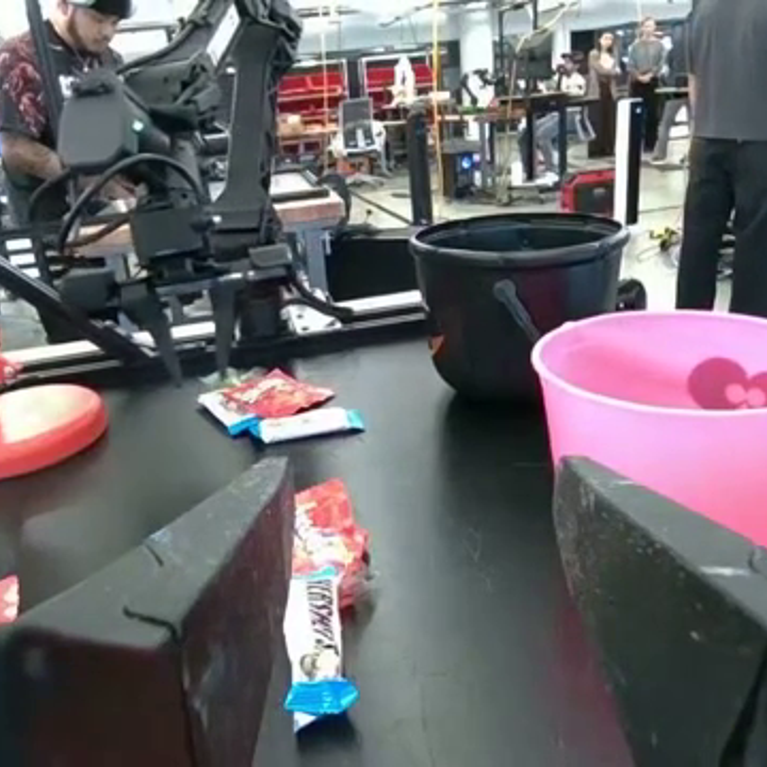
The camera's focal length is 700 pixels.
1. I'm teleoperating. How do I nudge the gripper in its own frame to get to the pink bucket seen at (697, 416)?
Right: 0.127 m, down: 0.057 m, forward: 0.163 m
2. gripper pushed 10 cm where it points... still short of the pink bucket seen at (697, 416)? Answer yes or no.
Yes
